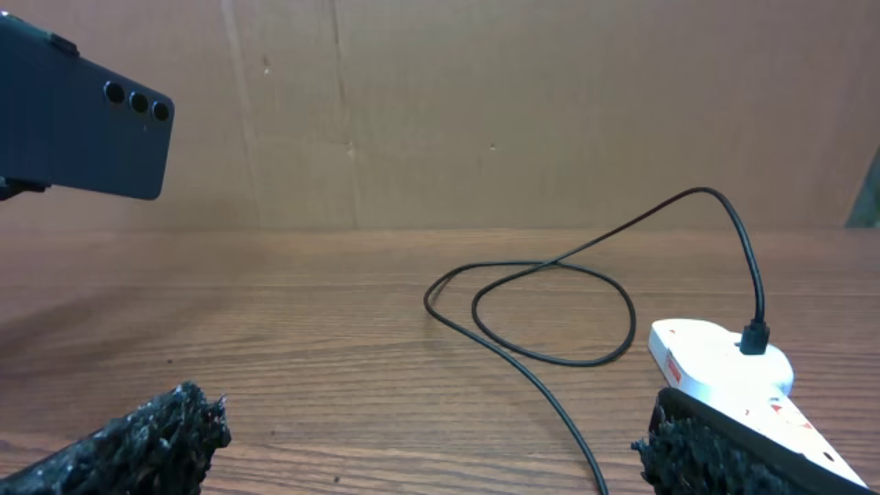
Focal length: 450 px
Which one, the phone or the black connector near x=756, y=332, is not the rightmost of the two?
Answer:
the phone
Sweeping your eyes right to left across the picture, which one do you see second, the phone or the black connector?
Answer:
the phone
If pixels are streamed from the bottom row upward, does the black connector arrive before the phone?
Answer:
yes
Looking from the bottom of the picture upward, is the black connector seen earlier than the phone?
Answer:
yes
